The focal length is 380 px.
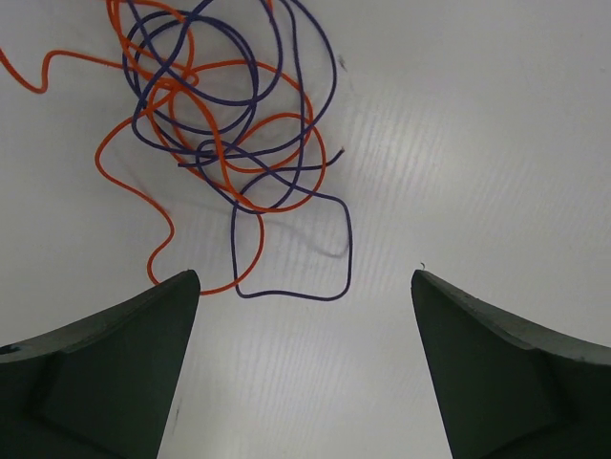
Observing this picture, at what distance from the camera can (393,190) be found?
0.197 meters

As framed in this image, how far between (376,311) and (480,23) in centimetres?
16.0

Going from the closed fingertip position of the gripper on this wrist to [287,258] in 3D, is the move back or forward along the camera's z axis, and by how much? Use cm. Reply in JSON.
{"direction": "forward", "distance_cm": 5.8}

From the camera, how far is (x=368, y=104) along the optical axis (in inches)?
7.05

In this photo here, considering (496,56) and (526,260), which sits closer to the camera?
(496,56)

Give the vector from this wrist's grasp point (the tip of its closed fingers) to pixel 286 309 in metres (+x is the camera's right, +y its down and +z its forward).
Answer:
(-0.004, 0.024, 0.070)

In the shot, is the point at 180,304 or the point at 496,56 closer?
the point at 180,304

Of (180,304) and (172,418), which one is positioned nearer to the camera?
(180,304)

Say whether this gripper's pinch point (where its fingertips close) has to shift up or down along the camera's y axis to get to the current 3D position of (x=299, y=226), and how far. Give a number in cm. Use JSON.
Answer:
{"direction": "up", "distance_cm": 2.4}

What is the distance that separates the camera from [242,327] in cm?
22.3

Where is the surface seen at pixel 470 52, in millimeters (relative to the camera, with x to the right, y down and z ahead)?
(84, -90, 174)

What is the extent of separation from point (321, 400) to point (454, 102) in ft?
0.656

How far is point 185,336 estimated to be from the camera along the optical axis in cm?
13.4

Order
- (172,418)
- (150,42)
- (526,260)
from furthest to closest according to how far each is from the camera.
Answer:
(172,418) > (526,260) > (150,42)

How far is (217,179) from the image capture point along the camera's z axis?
18.6 centimetres

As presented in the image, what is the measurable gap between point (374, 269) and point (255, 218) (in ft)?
0.246

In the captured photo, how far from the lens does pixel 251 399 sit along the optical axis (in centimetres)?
24.6

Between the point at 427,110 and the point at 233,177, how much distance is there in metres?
0.103

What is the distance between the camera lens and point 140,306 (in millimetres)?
103

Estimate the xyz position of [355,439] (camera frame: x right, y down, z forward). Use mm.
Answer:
(43, 145, 268)

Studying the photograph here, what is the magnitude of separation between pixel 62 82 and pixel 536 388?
7.96 inches

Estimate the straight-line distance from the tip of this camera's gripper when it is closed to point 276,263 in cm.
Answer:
5.9

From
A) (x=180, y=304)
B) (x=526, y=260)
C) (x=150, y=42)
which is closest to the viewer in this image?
(x=180, y=304)

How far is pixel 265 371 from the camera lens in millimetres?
237

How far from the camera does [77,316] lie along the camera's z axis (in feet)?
0.690

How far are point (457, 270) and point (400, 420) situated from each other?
0.121 m

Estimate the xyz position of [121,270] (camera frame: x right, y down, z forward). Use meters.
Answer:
(-0.094, 0.016, 0.201)
